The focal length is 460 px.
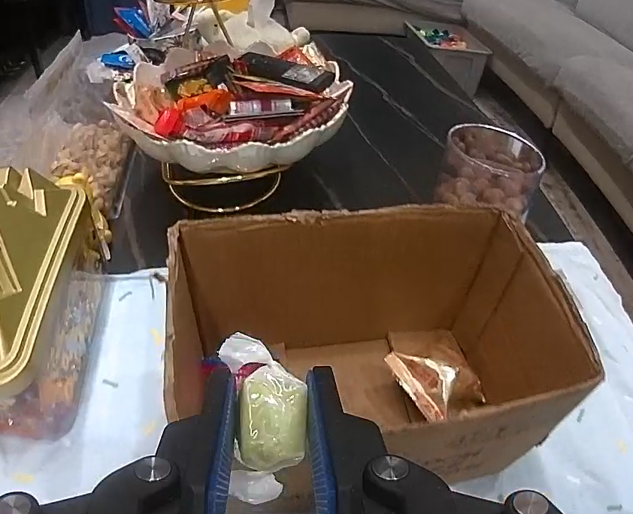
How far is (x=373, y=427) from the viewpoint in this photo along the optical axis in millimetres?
94

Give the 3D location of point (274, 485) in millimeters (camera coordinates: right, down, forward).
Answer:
(-10, 60, 111)

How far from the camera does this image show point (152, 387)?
1.168 feet

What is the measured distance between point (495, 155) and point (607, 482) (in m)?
0.326

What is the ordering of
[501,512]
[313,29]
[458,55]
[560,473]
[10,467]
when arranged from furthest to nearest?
1. [313,29]
2. [458,55]
3. [560,473]
4. [10,467]
5. [501,512]

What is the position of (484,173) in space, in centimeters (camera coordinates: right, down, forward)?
(14.4, -7.1, 37.1)

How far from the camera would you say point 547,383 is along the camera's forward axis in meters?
0.271

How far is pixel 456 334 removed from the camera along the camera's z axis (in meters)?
0.397

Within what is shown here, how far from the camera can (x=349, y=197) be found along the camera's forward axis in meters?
0.553

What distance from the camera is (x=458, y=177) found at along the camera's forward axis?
396mm

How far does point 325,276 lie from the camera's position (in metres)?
0.328

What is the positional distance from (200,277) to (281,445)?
21.2cm

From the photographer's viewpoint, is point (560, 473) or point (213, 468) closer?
point (213, 468)

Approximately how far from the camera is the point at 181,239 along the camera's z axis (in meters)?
0.280

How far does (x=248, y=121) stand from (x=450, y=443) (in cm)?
36.6

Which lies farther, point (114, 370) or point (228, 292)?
point (114, 370)

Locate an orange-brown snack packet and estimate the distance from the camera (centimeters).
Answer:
[434,374], 32.8 centimeters

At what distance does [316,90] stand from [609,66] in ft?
3.402

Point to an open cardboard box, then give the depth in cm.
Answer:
(561,310), 25.9 cm
